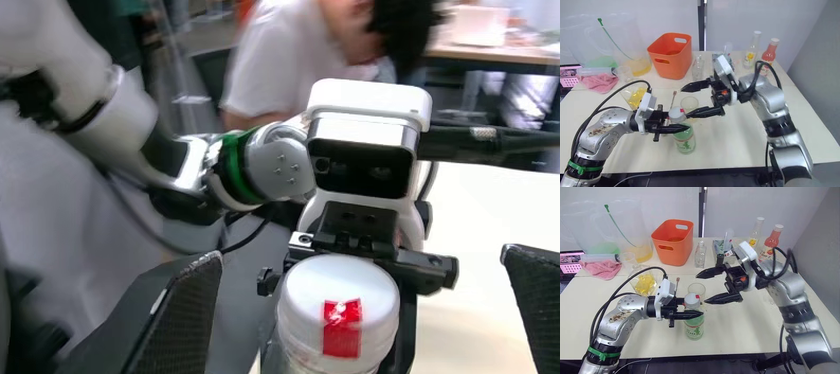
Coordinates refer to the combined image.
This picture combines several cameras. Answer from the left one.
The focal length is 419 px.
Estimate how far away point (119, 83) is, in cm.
29.1
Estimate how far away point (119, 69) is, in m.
0.300
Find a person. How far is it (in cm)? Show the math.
Position in the image: (334, 45)
Edge pixels: (228, 69), (435, 4)
Span in pixels = sqrt((435 - 228)^2 + (69 - 4)^2) = 217 px
Real span ≈ 45.3 cm
Distance = focal length * real span / span in pixels = 419 * 45.3 / 217 = 87.5 cm
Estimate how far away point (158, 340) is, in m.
0.065
